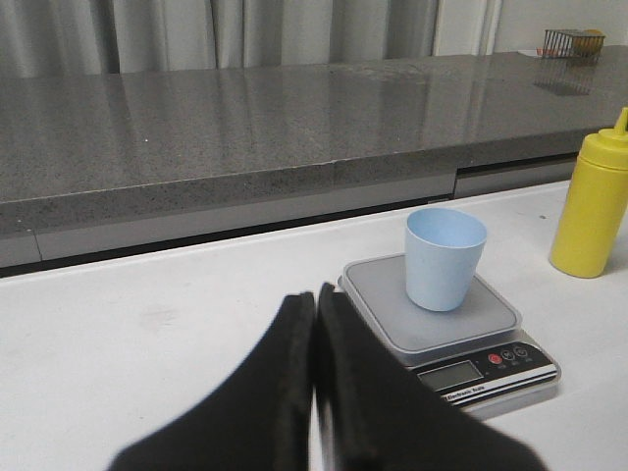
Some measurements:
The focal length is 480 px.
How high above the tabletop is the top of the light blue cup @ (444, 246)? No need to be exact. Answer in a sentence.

Measured up from the tabletop, the highest point of the light blue cup @ (444, 246) is at 12cm.

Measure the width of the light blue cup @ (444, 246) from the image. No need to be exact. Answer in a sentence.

The real-world width of the light blue cup @ (444, 246) is close to 6cm.

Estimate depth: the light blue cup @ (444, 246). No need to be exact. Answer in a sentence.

Looking through the camera, the light blue cup @ (444, 246) is about 42cm away.

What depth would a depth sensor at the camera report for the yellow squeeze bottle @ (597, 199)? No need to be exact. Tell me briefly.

The depth of the yellow squeeze bottle @ (597, 199) is 53cm.

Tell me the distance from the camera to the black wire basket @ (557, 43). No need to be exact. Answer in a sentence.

The photo places the black wire basket @ (557, 43) at a depth of 133cm.

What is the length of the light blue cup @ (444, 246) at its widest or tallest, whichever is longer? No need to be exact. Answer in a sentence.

The maximum extent of the light blue cup @ (444, 246) is roughly 10cm.

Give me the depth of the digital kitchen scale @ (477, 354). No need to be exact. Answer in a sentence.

From where the picture was taken, the digital kitchen scale @ (477, 354) is about 45cm away.

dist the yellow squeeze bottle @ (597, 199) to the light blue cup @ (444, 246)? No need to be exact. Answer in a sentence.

The 3D distance between the yellow squeeze bottle @ (597, 199) and the light blue cup @ (444, 246) comes to 23cm.

